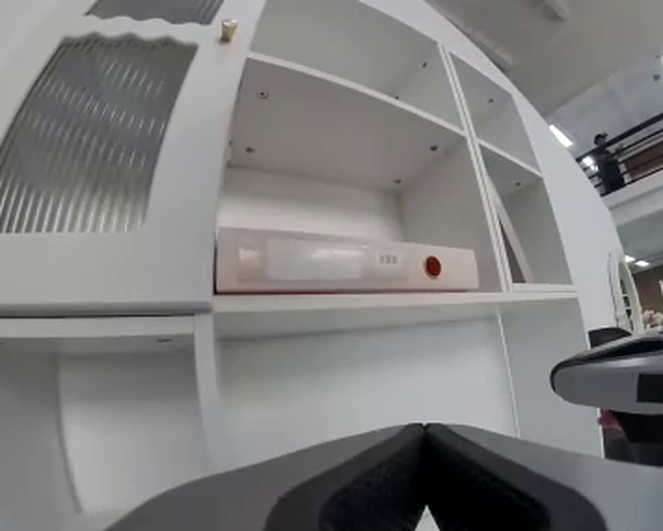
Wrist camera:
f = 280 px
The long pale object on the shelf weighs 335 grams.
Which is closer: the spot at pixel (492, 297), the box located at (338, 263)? the box located at (338, 263)
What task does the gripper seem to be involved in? Picking or placing an item on a shelf
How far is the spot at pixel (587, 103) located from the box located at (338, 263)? approximately 635.8 centimeters
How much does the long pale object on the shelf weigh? It weighs 335 grams.
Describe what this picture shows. A gripper is in front of a white cabinet with open shelves, one of which holds a long pale pink box-like object with a red circle on it, next to a door with ribbed glass.
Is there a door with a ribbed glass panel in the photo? Yes, there is a white door with a ribbed glass panel on the left.
